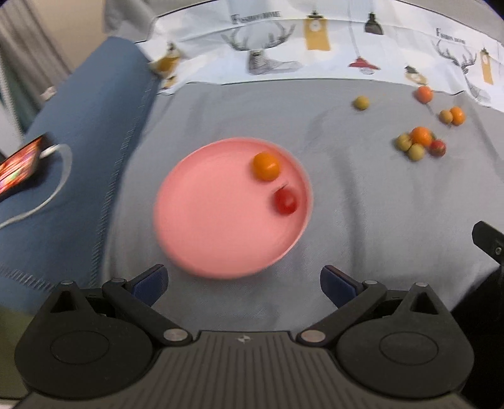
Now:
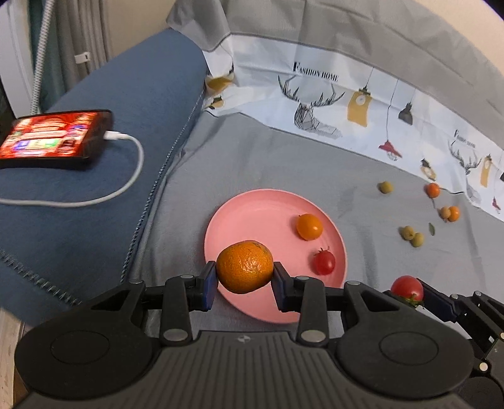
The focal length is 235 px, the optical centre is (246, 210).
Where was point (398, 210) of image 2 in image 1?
[382, 123]
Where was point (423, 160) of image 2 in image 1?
[407, 67]
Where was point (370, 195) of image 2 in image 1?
[344, 116]
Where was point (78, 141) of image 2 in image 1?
[29, 165]
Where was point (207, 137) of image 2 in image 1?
[161, 116]
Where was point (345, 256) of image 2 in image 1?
[310, 189]
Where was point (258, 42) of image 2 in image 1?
[189, 13]
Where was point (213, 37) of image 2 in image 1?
[143, 27]
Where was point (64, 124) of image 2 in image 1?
[21, 157]
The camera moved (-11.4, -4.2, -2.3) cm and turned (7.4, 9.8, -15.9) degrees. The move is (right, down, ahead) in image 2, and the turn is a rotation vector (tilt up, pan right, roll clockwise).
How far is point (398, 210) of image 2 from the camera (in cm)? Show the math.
In image 1: (382, 123)
Lens distortion: too large to triangulate
Depth by eye ≈ 41.6 cm
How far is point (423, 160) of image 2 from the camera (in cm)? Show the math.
In image 1: (407, 67)
Lens distortion: too large to triangulate
Depth by eye ≈ 53.2 cm
